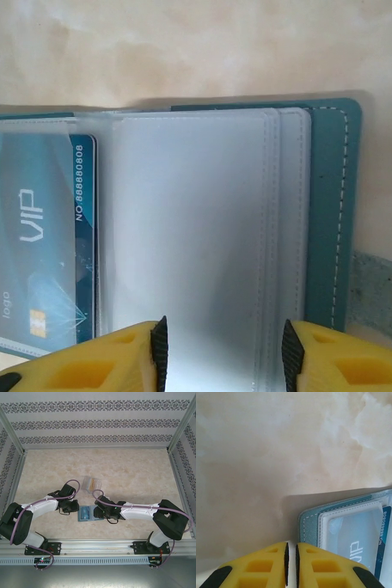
In the image from the wrist camera, what shift lines the gripper up on the blue VIP card near <34, 232> (m)?
Answer: Left: 0.072 m, up: 0.009 m
find the forward offset of the blue VIP card near <34, 232> from the fingertips along the gripper's axis
(in m)
Answer: 0.043 m
